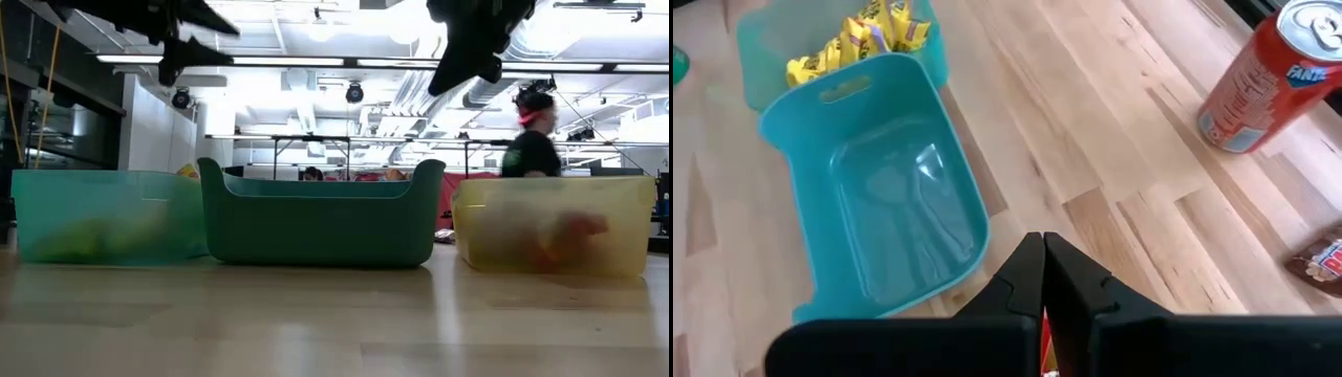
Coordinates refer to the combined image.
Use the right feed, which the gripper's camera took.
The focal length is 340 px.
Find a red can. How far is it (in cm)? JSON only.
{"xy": [1267, 76], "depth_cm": 22.8}
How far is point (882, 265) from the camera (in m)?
0.304
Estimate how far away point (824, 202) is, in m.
0.308
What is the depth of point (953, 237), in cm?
30.7
